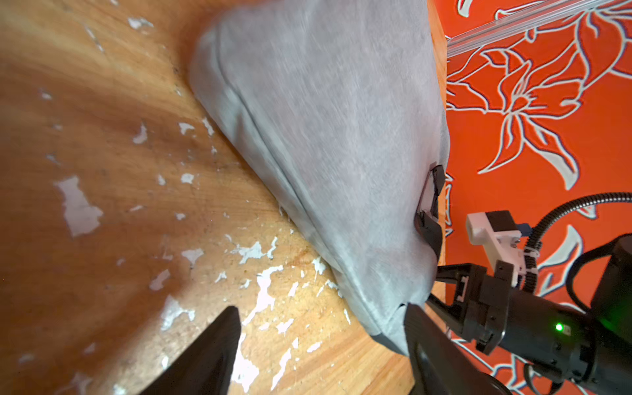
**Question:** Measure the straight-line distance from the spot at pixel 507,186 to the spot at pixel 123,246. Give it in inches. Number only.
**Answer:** 28.2

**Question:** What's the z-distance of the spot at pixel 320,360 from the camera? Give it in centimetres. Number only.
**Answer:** 18.0

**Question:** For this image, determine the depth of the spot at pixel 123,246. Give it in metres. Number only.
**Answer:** 0.089

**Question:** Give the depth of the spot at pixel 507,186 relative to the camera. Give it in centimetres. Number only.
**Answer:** 54.8

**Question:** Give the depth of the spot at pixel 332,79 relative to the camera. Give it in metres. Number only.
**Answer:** 0.124

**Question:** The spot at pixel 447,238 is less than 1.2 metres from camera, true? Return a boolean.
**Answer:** True

